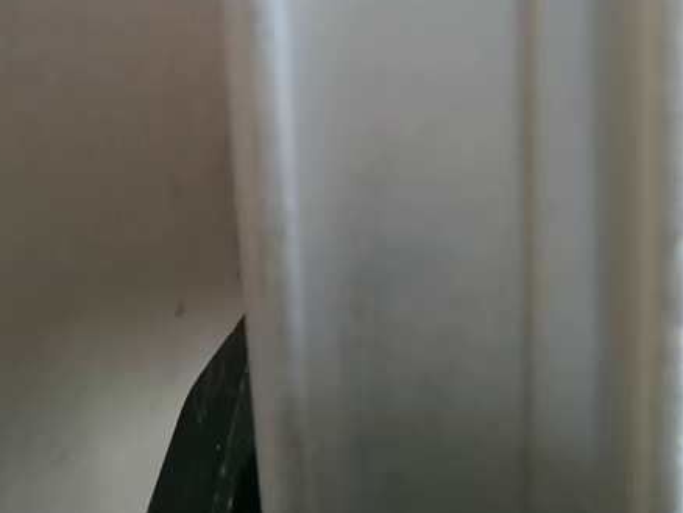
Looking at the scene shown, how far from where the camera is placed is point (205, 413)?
2.80 inches

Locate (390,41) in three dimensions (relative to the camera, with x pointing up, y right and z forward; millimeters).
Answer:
(20, 4, 55)

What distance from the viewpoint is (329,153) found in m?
0.057

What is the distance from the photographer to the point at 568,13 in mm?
54

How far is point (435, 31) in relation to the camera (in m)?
0.054

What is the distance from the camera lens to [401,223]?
5.7cm

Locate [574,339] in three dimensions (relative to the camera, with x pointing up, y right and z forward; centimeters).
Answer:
(-0.8, 2.2, 5.8)

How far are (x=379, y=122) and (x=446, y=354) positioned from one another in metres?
0.023

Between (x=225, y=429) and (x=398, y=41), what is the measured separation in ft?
0.146

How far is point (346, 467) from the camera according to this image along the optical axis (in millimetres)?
62

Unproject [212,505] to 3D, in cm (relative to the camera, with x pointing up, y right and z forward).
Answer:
(-2.5, -1.3, 6.3)

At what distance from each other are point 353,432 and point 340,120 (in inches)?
1.18

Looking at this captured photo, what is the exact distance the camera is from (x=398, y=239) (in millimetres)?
58

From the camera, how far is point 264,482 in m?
0.064

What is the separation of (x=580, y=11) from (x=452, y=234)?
2.4 cm

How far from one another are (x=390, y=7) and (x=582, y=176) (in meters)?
0.024

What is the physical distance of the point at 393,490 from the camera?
6.2 centimetres

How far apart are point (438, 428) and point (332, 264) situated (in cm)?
1.9
